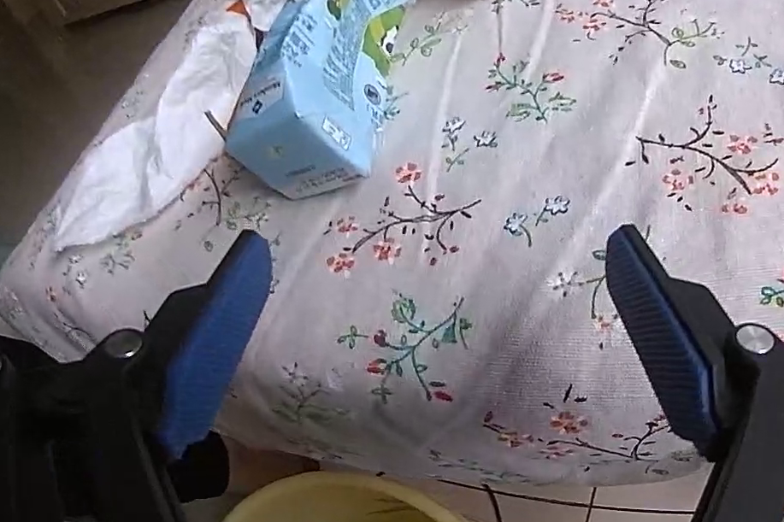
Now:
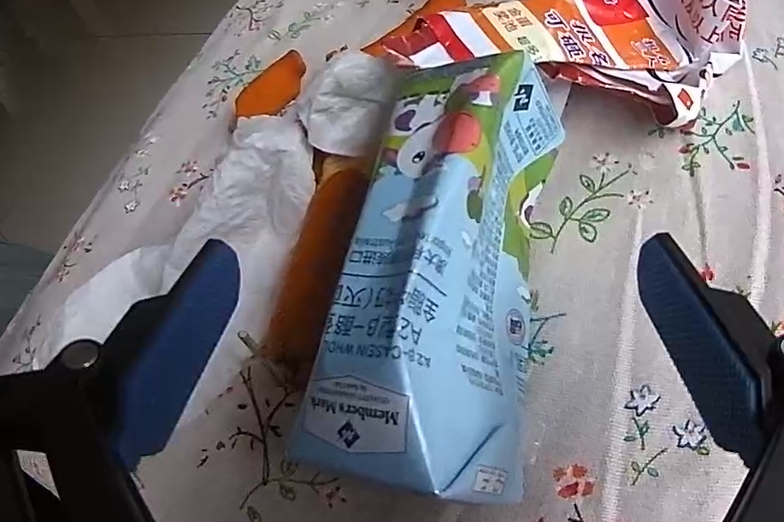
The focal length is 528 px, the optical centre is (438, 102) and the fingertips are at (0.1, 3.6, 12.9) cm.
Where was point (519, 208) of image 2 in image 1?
[380, 40]
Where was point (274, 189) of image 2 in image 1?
[231, 60]
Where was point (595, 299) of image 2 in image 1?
[428, 83]
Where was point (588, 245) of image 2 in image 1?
[426, 58]
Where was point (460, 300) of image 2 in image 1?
[324, 55]
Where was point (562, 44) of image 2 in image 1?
out of view
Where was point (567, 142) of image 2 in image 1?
[416, 7]
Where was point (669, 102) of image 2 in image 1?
out of view
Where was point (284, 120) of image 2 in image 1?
[236, 14]
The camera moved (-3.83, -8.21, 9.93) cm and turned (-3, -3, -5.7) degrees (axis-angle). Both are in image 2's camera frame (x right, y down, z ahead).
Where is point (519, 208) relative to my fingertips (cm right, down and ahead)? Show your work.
In image 1: (380, 40)
Lens distortion: small
With the camera's turn undone = (380, 40) rotated by (3, 3, 5.7) degrees = (415, 8)
Shift in y = 8 - 208 = -200 px
Pixels from centre = 8 - 102 = -94 px
Depth = (focal length * move down - pixels from centre * move ahead) / shift = (528 * (-8.21) - (-94) * 9.93) / (-200) = (-4334.88 - (-933.42)) / (-200) = -3401.46 / (-200) = 17.0 cm
Right of the camera = (x - centre x) * depth / focal length = (519 - 438) * 17.0 / 528 = 2.6 cm
Down from the camera = (y - centre y) * depth / focal length = (208 - 102) * 17.0 / 528 = 3.4 cm
Offset = (right, down, depth) - fingertips = (2.6, 3.4, 17.0) - (0.1, 3.6, 12.9) = (2.5, -0.2, 4.1) cm
Between the fingers? no
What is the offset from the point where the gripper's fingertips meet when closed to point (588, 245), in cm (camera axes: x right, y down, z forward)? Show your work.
In image 1: (426, 58)
Lens distortion: small
With the camera's turn undone = (426, 58) rotated by (3, 3, 5.7) degrees = (459, 30)
Shift in y = 30 - 245 = -215 px
Pixels from centre = 30 - 102 = -72 px
Depth = (focal length * move down - pixels from centre * move ahead) / shift = (528 * (-8.21) - (-72) * 9.93) / (-215) = (-4334.88 - (-714.96)) / (-215) = -3619.92 / (-215) = 16.8 cm
Right of the camera ≈ 5.0 cm
Down from the camera ≈ 4.8 cm
Offset = (right, down, depth) - fingertips = (5.0, 4.8, 16.8) - (0.1, 3.6, 12.9) = (4.9, 1.2, 3.9) cm
Between the fingers? no
